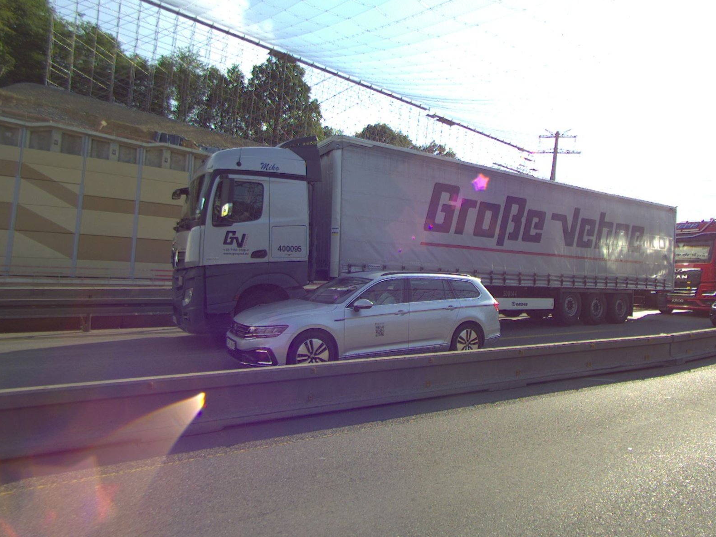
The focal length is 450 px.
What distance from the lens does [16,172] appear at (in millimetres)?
41822

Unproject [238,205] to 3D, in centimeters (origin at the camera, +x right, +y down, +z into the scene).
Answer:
(-226, -114, 849)

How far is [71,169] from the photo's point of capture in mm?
44123

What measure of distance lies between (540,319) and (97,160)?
46.5m

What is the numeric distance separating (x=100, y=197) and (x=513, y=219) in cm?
4518

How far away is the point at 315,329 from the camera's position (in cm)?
602

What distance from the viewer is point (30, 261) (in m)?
38.1

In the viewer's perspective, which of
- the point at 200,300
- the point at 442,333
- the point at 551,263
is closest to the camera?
the point at 442,333

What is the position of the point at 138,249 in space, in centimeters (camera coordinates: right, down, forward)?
(-2260, -189, 4641)

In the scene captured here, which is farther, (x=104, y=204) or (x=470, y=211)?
(x=104, y=204)

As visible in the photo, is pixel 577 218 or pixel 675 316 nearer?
pixel 577 218

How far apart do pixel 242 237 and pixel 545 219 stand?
854 cm

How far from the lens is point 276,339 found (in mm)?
5998

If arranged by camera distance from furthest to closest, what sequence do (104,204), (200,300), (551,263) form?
(104,204) > (551,263) > (200,300)

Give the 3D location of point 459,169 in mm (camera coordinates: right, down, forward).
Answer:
(2448, -2282, 10741)

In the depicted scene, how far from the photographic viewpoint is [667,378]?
254 inches

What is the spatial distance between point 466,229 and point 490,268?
1224 mm

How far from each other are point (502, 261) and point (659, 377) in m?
5.23

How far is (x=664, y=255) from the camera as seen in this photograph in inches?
614

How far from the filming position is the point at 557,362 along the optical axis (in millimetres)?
6414

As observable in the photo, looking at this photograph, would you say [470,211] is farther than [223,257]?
Yes

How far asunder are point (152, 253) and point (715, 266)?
46353mm

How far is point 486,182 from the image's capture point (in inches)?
443
